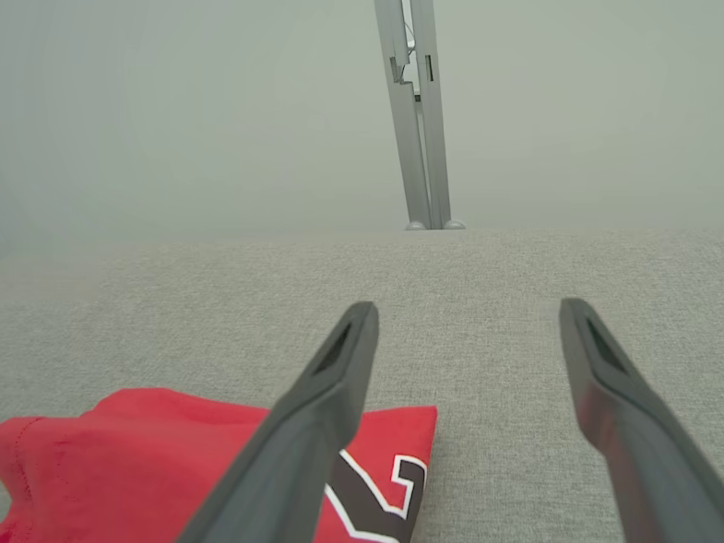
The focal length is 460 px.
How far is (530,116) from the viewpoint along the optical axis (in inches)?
25.71

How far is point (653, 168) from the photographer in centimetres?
63.4

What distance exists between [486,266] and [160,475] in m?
0.274

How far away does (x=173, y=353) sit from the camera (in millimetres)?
357

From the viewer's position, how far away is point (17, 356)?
1.308 ft

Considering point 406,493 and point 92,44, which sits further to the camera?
point 92,44

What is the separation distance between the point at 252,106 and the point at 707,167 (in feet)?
2.371

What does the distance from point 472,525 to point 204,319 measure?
0.875 ft

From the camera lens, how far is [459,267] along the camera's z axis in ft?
1.272

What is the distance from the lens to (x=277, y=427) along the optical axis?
0.251 feet

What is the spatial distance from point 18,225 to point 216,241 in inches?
29.76

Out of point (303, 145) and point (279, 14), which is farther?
point (303, 145)

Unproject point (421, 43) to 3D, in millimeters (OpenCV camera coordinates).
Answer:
(85, -327, 650)

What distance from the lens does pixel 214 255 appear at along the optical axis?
0.504 m

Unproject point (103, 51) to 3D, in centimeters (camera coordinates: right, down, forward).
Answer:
(-40.5, -35.1, 80.1)

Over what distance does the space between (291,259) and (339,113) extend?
1.207ft

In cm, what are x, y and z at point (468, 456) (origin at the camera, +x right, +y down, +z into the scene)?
(5.5, 9.7, 23.1)

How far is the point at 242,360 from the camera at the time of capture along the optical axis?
13.10 inches

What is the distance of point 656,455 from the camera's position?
0.060 meters

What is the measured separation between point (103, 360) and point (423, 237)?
0.931 ft

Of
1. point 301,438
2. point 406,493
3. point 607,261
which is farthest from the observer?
point 607,261

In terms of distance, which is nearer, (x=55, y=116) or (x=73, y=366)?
(x=73, y=366)

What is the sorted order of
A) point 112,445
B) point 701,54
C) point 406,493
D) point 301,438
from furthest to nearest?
point 701,54
point 112,445
point 406,493
point 301,438
